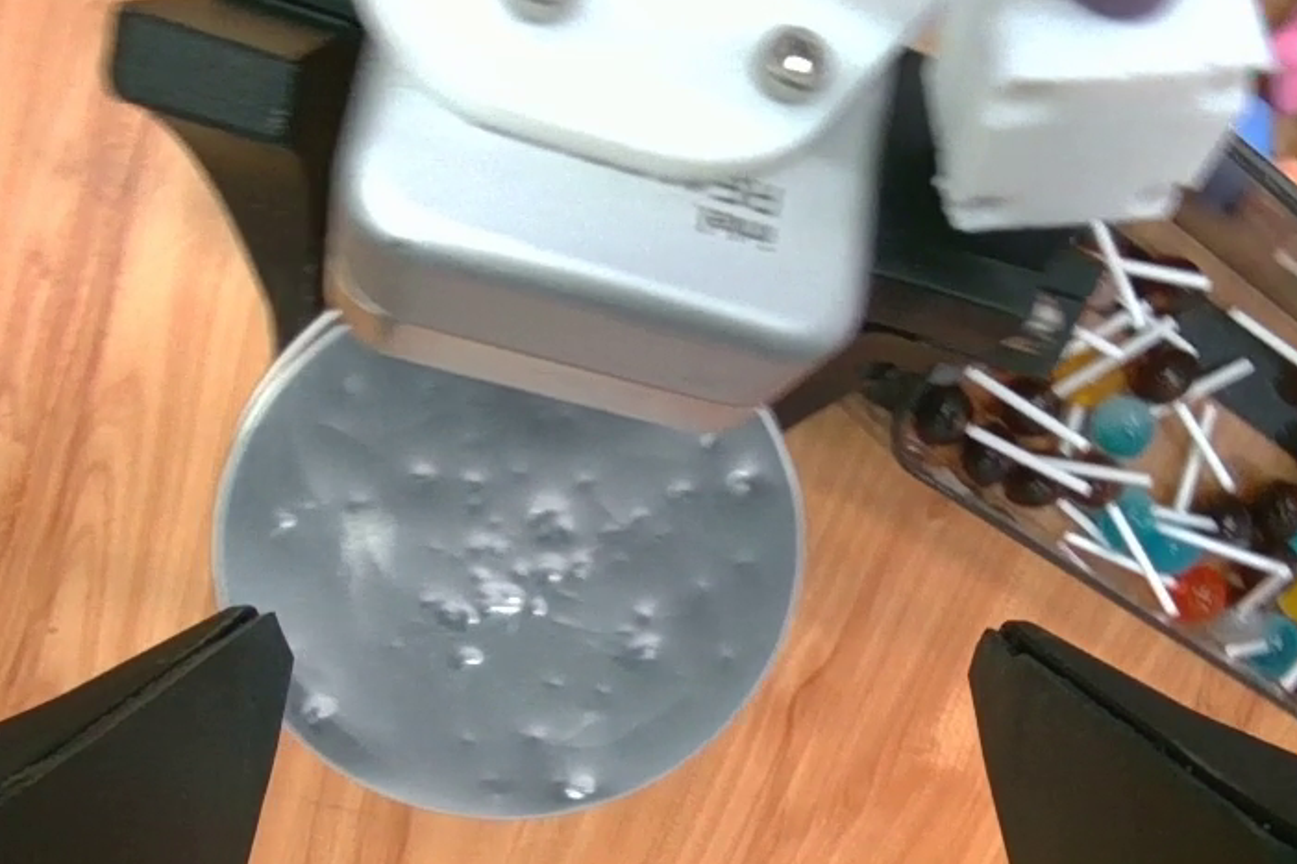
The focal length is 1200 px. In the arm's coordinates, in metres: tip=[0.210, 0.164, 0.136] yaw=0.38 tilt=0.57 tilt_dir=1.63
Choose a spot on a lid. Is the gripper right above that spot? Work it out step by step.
Lid: at (504, 604)
Where the gripper would land: (593, 580)
Error right in the image ≈ -0.013 m
Error up in the image ≈ -0.003 m
Image right, in the arm's axes = (cos(yaw), sin(yaw)) = (cos(0.38), sin(0.38)) = (0.929, 0.371)
Image up, in the arm's axes = (-sin(yaw), cos(yaw)) = (-0.371, 0.929)
Move = error right × image right + error up × image up = -0.013 × (0.929, 0.371) + (-0.003) × (-0.371, 0.929) = (-0.011, -0.008) m
New position = tip + move = (0.210, 0.164) + (-0.011, -0.008) = (0.199, 0.156) m
Distance to move = √((-0.011)² + (-0.008)²) = 0.014 m
Lined up (within 0.02 m)? 0.014 < 0.02, so yes
